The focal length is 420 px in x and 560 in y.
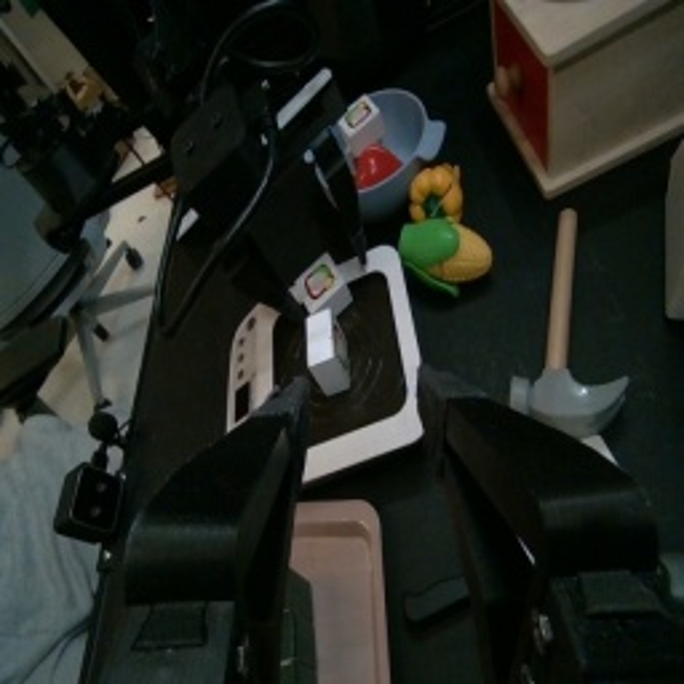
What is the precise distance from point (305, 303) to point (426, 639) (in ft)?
0.69

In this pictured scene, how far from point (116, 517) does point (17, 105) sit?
55.4 cm

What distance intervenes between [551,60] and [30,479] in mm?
758

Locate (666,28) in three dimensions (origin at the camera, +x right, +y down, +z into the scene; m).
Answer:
(0.237, -0.172, 0.306)

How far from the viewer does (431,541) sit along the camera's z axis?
0.29 m

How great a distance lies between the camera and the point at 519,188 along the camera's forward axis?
15.73 inches

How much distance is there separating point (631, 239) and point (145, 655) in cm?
38.7

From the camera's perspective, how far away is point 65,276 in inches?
55.46

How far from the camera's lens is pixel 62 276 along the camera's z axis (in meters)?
1.40

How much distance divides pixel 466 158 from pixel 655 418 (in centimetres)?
26.1

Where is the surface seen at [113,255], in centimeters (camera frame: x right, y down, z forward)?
(-108.4, -29.9, 195.9)

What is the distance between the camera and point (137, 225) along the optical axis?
7.270ft

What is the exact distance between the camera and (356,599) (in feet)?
0.96

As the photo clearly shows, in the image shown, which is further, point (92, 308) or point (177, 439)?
point (92, 308)

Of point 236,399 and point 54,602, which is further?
point 54,602

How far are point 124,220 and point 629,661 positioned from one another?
261.1cm

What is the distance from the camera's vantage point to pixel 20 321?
1.35 metres

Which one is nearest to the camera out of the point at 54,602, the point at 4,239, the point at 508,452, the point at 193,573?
the point at 193,573

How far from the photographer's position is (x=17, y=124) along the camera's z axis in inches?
24.91

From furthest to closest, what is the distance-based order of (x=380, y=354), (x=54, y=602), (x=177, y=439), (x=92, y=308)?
(x=92, y=308)
(x=54, y=602)
(x=177, y=439)
(x=380, y=354)

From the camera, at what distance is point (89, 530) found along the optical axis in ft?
1.25

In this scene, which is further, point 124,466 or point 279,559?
point 124,466

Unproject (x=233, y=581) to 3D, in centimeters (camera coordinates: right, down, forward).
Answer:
(-1.9, 3.1, 7.2)
